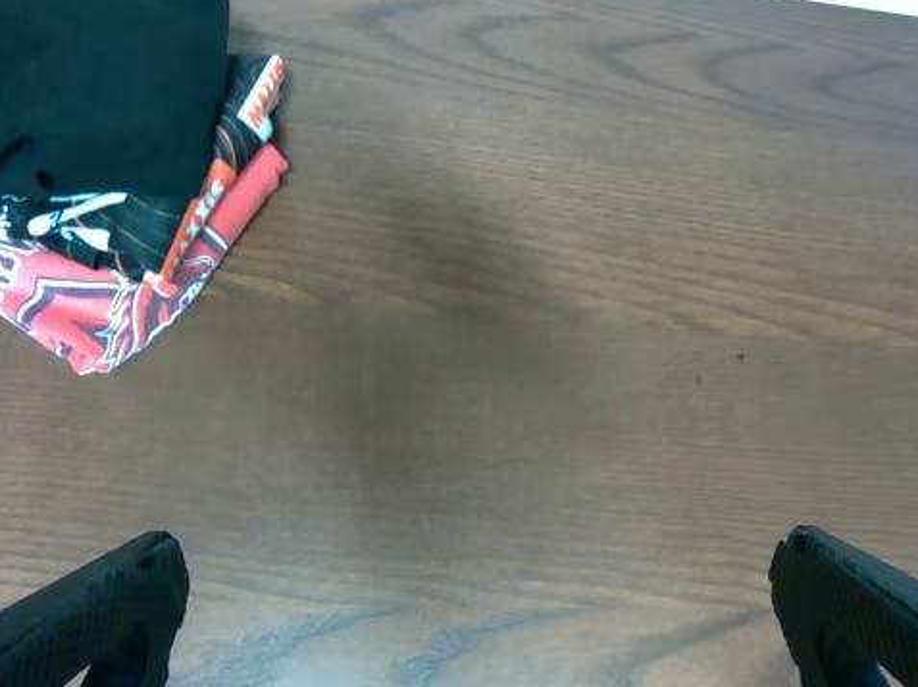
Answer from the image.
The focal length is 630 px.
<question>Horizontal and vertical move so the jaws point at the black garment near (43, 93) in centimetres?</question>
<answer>left by 22.4 cm; up by 4.7 cm</answer>
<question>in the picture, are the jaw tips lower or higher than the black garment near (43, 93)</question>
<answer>lower</answer>
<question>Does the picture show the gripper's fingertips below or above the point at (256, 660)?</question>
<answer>above</answer>
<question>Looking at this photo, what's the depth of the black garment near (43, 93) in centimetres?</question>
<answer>31.5 cm</answer>
